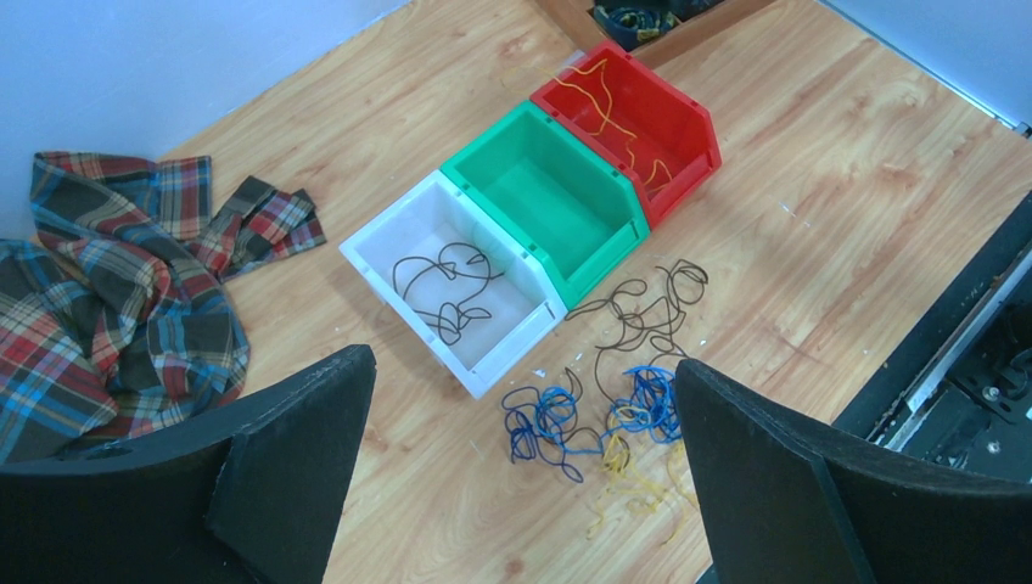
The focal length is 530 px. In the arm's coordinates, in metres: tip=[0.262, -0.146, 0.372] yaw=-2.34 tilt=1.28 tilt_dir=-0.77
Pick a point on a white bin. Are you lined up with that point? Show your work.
White bin: at (435, 218)
Spot straight below the gripper: (532, 473)
Error right in the picture: about -0.103 m
Error up in the picture: about 0.246 m
Picture right, in the arm's axes = (cos(yaw), sin(yaw)) = (cos(-2.34), sin(-2.34)) = (-0.696, -0.718)
Picture up, in the arm's axes = (-sin(yaw), cos(yaw)) = (0.718, -0.696)
Move = error right * picture right + error up * picture up = -0.103 * (-0.696, -0.718) + 0.246 * (0.718, -0.696) = (0.248, -0.097) m
New position = tip + move = (0.262, -0.146) + (0.248, -0.097) = (0.510, -0.243) m
Distance to move = sqrt(0.248^2 + (-0.097)^2) = 0.266 m
Lined up (within 0.02 m)? 0.266 >= 0.02, so no
